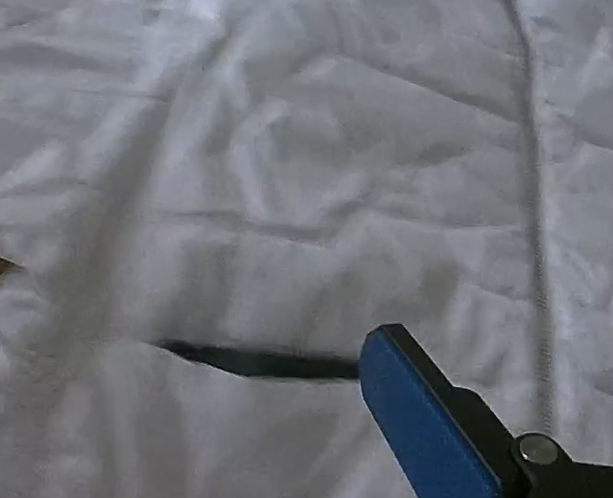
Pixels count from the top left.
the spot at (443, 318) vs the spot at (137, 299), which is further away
The spot at (443, 318)
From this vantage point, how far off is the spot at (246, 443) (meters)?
0.248 m
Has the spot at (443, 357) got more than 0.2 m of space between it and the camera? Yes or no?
Yes
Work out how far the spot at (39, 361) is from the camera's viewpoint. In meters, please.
0.228 m
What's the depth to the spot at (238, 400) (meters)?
0.254 m
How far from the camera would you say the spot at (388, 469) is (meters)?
0.262 m
